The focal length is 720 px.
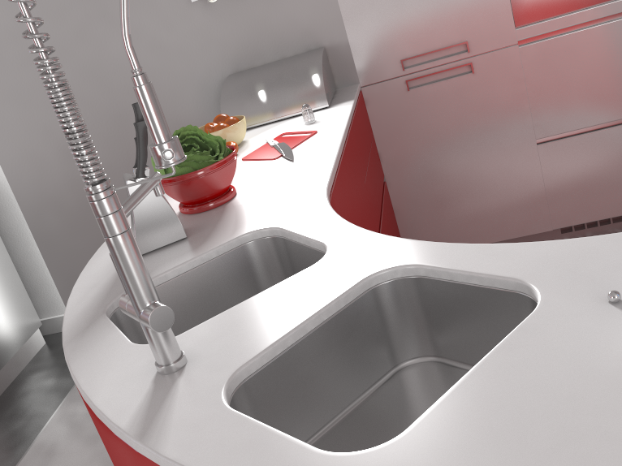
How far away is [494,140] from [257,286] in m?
1.58

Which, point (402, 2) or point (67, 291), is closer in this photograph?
point (402, 2)

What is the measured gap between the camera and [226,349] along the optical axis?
1.11m

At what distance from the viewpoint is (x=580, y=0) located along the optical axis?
8.67 ft

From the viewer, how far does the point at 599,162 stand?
2860 mm

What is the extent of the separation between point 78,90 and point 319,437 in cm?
230

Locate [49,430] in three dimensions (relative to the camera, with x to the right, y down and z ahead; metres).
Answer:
(-1.05, 0.79, 2.82)

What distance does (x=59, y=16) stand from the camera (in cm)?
289

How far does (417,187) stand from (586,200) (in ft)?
2.16

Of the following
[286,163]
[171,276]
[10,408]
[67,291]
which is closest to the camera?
[171,276]

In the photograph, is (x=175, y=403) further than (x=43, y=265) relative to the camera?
No

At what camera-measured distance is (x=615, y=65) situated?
271cm

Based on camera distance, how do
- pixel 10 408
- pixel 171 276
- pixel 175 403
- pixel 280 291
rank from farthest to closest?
pixel 10 408, pixel 171 276, pixel 280 291, pixel 175 403

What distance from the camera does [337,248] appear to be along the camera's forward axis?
1361 mm

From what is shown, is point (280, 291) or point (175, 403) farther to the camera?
point (280, 291)

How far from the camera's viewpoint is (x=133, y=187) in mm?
1606

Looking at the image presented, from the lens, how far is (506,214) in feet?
9.80

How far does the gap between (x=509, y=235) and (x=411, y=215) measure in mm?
409

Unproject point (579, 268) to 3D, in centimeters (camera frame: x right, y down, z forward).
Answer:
(38, 5, 104)

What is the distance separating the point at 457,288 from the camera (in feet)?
3.78

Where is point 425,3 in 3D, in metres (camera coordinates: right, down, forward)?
(0.42, -0.85, 2.71)

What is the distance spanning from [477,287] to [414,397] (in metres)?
0.21

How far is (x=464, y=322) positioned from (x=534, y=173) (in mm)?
1886
